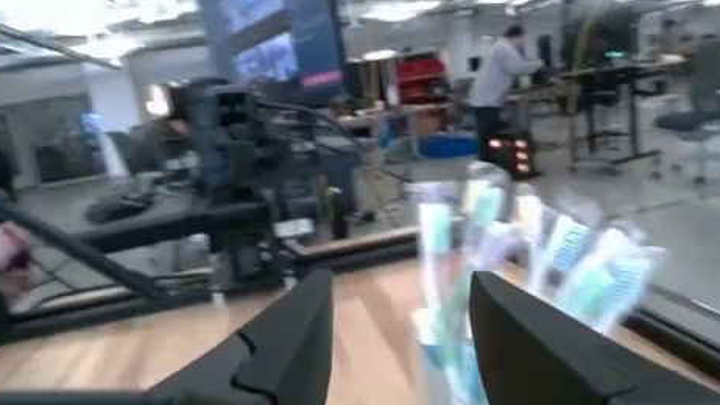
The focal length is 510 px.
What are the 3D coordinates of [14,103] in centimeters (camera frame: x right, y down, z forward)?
(-307.7, -88.3, 444.1)

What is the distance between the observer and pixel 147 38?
4642 mm

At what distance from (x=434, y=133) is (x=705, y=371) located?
5.57m

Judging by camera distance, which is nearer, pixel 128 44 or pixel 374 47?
pixel 128 44

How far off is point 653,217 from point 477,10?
3093mm

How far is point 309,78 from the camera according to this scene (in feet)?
3.77

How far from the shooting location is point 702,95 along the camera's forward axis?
404.5cm

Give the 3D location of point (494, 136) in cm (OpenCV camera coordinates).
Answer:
(138.9, -68.4, 523.7)

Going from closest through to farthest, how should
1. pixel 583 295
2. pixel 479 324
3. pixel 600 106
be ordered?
1. pixel 479 324
2. pixel 583 295
3. pixel 600 106

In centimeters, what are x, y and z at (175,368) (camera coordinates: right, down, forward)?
(-20.5, 18.4, 55.7)

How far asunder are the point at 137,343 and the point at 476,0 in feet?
18.45

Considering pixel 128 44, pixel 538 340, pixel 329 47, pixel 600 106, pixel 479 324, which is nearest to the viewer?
pixel 538 340

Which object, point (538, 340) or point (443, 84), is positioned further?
point (443, 84)

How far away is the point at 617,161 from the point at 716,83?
1205 mm

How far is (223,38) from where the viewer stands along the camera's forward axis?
1.44 meters

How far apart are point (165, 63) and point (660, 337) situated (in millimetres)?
4956

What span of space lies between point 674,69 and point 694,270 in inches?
121.86

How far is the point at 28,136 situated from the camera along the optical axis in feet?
14.86

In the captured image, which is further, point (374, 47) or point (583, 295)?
point (374, 47)

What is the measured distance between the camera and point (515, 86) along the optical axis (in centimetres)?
514.0

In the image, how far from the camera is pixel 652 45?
5.11m

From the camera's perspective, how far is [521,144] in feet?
16.61

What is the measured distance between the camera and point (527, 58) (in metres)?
5.12
